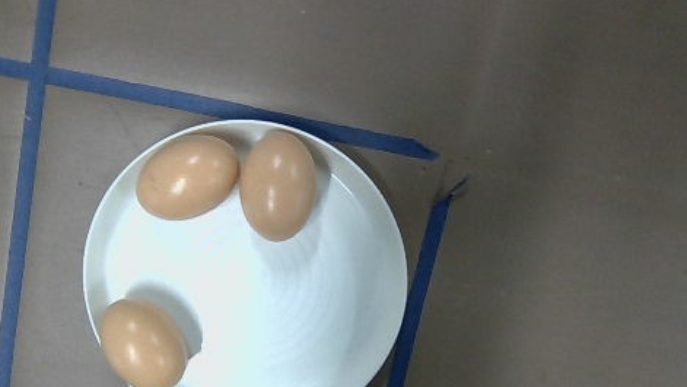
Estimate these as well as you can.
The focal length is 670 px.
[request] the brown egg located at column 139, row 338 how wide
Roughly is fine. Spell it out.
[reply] fifty-seven millimetres
